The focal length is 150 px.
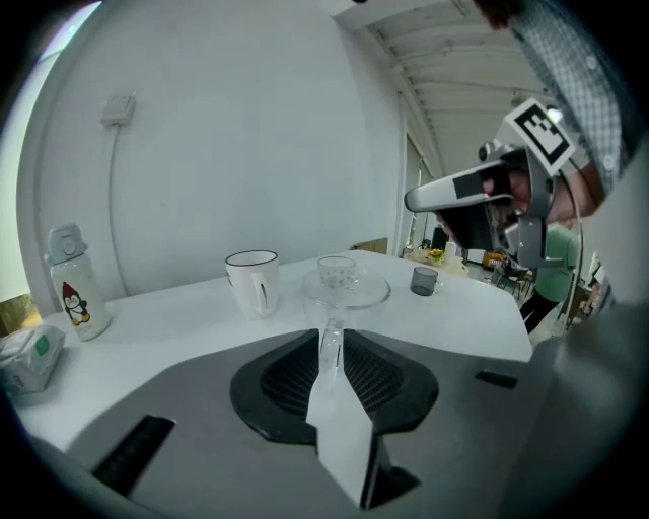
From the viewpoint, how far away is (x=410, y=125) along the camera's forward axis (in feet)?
5.280

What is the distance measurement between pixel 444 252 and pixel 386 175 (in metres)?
1.118

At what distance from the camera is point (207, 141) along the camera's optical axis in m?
0.321

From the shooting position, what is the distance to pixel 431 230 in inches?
146.94

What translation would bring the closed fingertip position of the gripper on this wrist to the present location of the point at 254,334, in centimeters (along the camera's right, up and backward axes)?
(-11.1, -5.5, -8.2)

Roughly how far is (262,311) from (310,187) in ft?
1.910

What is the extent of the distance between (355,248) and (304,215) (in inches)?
18.21

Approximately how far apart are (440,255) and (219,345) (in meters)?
1.807

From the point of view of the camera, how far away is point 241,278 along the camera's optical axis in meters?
0.181

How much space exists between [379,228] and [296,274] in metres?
1.006

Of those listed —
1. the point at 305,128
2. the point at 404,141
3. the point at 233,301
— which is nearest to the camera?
the point at 233,301

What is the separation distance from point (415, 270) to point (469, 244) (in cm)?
17.8

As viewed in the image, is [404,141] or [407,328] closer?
[407,328]

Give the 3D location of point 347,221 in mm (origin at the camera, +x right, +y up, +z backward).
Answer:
(122, 214, -879)

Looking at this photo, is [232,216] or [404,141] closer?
[232,216]

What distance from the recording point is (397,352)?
0.066 meters

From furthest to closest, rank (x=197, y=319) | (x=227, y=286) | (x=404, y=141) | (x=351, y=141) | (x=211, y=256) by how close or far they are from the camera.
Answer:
(x=404, y=141)
(x=351, y=141)
(x=211, y=256)
(x=227, y=286)
(x=197, y=319)

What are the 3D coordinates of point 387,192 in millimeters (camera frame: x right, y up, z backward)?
(528, 569, -1210)

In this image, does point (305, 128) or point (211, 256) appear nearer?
point (211, 256)

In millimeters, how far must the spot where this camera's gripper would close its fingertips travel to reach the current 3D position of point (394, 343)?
46

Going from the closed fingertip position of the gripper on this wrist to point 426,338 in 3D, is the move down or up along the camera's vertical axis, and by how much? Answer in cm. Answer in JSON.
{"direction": "down", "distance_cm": 6.4}

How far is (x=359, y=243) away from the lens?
102.4 centimetres

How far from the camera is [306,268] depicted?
453mm

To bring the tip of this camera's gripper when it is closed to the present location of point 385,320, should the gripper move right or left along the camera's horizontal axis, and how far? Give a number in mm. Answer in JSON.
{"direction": "right", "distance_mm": 88}

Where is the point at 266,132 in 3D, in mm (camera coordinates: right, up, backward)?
(-216, 450, -435)

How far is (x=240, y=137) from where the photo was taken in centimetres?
38.4

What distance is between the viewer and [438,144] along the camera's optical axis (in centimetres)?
215.9
